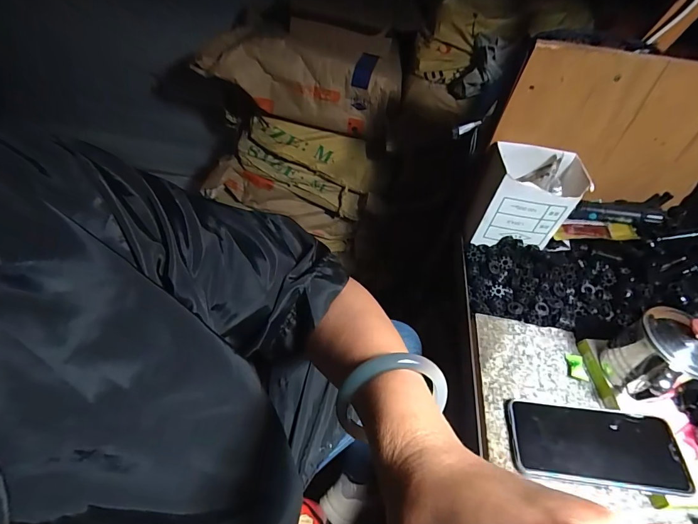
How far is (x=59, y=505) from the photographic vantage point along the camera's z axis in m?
0.176

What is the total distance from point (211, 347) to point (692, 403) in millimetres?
503

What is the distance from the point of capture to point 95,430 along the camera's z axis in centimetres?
18.6

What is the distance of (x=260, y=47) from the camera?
0.898m

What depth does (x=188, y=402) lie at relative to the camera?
0.749 feet

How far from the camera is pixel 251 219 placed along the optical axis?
0.985 feet

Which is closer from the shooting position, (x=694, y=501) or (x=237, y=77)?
(x=694, y=501)

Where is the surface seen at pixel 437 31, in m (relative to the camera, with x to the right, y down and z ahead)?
(0.230, -0.599, 0.937)

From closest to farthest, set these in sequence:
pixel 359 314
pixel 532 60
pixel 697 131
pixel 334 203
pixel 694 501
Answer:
pixel 359 314 < pixel 694 501 < pixel 532 60 < pixel 697 131 < pixel 334 203

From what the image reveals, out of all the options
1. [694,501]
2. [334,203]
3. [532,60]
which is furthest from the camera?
[334,203]

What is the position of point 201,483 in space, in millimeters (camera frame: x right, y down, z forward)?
(-101, 153, 249)

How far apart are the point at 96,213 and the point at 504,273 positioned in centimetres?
51.0

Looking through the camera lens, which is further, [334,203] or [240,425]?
[334,203]

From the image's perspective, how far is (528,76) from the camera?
0.460m

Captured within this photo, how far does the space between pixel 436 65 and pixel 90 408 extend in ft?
3.371

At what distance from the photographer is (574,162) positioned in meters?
0.545

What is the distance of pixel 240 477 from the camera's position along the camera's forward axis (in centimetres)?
27.8

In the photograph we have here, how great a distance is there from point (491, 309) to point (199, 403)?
0.412m

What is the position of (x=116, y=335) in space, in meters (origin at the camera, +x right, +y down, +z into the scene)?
(-0.125, 0.039, 0.193)

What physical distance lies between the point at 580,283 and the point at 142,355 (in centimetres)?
57.9

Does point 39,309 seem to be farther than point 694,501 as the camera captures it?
No

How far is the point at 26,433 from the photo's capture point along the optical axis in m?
0.164

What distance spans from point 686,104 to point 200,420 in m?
0.673
